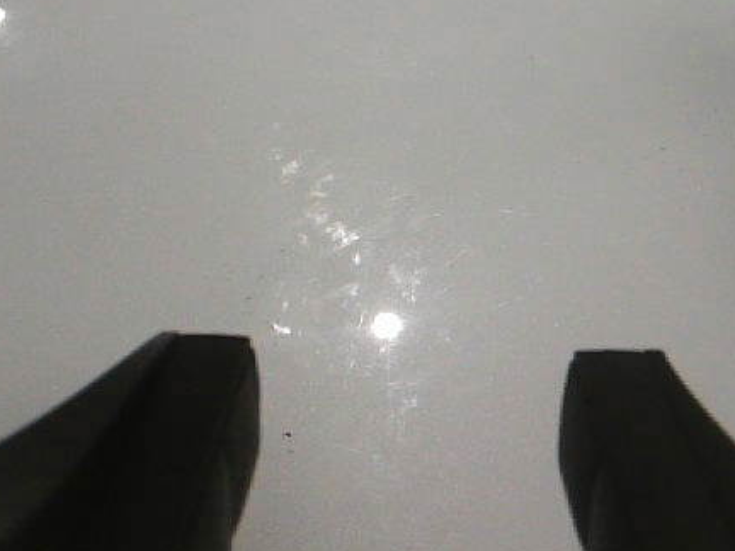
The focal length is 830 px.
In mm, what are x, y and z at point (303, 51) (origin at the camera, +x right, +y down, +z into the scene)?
(-37, -130, 482)

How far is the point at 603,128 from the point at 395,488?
0.216 meters

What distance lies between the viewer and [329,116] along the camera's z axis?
45.1 cm

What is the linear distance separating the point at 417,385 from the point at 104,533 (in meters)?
0.279

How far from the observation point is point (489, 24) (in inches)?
18.93

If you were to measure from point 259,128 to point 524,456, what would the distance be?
8.83 inches

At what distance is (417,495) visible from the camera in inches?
13.15

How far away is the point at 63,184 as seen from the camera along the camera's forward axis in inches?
17.34

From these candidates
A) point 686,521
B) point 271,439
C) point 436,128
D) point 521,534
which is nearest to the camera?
point 686,521

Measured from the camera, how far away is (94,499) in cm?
8.6

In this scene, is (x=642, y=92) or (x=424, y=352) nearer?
(x=424, y=352)

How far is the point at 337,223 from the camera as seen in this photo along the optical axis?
0.410 meters

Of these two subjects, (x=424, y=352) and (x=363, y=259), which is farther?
(x=363, y=259)

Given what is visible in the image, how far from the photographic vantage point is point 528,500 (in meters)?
0.328

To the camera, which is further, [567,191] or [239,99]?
[239,99]

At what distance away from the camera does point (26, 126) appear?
467mm

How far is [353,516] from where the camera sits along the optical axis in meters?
0.332

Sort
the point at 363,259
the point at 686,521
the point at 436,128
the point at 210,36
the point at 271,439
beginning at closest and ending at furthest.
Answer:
1. the point at 686,521
2. the point at 271,439
3. the point at 363,259
4. the point at 436,128
5. the point at 210,36

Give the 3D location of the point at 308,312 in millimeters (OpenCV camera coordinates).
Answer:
(-26, 16, 384)

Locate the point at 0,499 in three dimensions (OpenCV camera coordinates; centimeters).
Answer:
(-3.3, 2.0, 8.0)

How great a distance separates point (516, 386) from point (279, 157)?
17.5 centimetres

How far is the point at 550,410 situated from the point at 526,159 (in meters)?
0.138

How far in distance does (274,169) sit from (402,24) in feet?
0.422
